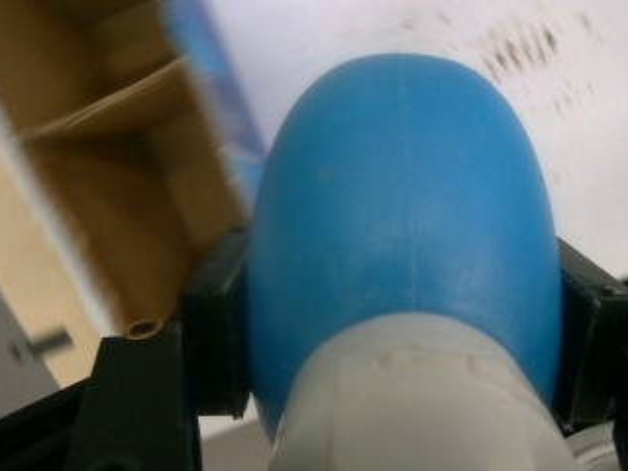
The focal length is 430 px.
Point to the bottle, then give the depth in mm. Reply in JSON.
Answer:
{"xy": [401, 226], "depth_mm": 70}

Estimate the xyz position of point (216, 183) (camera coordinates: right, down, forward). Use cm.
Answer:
(-8.5, -4.6, 38.3)

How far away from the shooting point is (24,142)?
0.226 metres

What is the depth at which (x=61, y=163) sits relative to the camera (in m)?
0.249

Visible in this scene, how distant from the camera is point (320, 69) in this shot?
36.5cm

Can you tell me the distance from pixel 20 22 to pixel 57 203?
0.124 meters

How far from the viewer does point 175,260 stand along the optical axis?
35.7 centimetres

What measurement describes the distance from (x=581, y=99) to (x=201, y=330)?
41.0 cm

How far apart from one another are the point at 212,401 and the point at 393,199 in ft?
0.160

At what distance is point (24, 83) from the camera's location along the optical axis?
0.246m

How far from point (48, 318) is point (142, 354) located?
460 millimetres

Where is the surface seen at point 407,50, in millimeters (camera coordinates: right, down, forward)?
(80, -159, 359)

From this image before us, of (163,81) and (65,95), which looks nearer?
(163,81)

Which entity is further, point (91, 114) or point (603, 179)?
point (603, 179)

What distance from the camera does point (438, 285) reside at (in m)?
0.067

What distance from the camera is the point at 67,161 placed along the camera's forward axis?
10.05 inches

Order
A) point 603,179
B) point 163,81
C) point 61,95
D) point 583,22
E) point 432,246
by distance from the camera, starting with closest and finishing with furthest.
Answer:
point 432,246
point 163,81
point 61,95
point 583,22
point 603,179

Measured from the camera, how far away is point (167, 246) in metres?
0.354
